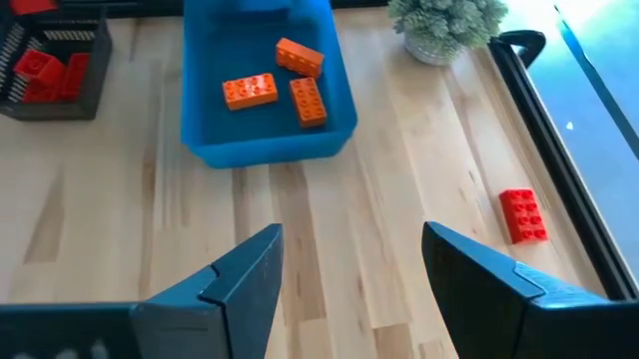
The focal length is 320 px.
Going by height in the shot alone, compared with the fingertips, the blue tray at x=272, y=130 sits higher.
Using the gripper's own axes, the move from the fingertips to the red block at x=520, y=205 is 22 cm right, 11 cm down and 26 cm forward.
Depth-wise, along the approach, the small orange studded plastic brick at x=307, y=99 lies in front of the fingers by 33 cm.
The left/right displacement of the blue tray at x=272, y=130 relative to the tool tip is 8 cm left.
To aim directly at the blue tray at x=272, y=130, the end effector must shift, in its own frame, down.
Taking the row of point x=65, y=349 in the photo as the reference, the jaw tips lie above it.
